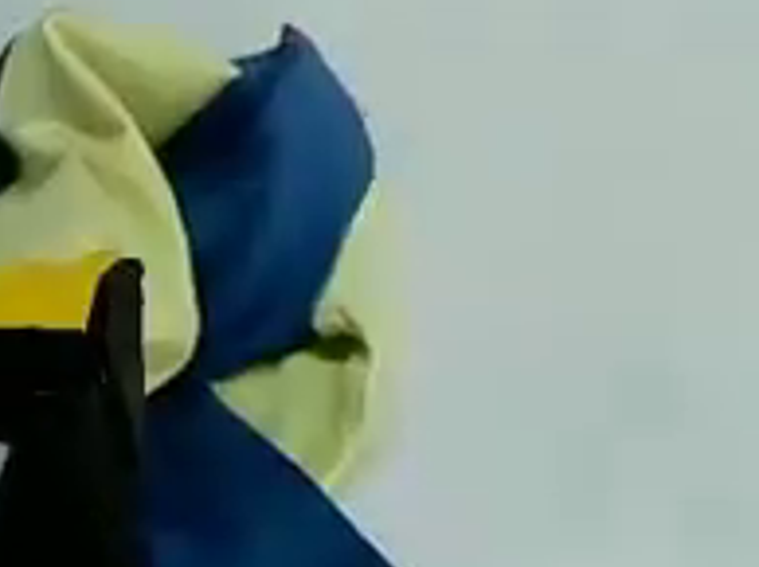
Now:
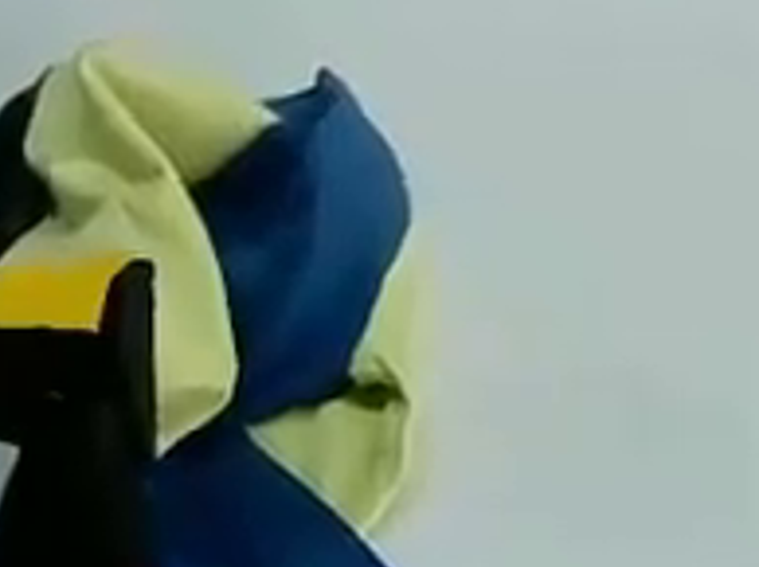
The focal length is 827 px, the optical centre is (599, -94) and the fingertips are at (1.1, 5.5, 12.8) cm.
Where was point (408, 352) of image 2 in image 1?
[371, 303]
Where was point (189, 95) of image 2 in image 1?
[154, 55]
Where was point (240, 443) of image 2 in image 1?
[203, 399]
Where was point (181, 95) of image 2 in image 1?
[146, 55]
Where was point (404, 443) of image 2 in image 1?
[368, 394]
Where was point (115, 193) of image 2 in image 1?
[75, 149]
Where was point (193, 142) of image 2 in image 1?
[157, 101]
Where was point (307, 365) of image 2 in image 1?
[269, 318]
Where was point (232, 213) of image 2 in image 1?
[195, 167]
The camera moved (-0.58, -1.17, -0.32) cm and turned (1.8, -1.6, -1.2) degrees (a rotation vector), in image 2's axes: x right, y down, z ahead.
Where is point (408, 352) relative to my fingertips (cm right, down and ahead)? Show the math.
Same point in image 1: (371, 303)
Lens distortion: too large to triangulate
Depth ≈ 22.1 cm
Right of the camera ≈ -5.8 cm
Down from the camera ≈ 13.6 cm
Offset = (right, down, depth) − fingertips = (-5.8, 13.6, 22.1) − (1.1, 5.5, 12.8) = (-6.9, 8.1, 9.3) cm
Is that point where the fingertips would close? no
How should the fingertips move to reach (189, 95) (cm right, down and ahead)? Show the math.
Same point in image 1: (154, 55)
Lens distortion: too large to triangulate
Depth ≈ 29.2 cm
Right of the camera ≈ -16.2 cm
Down from the camera ≈ 7.5 cm
Offset = (right, down, depth) − fingertips = (-16.2, 7.5, 29.2) − (1.1, 5.5, 12.8) = (-17.3, 2.0, 16.4) cm
Is that point where the fingertips would close? no
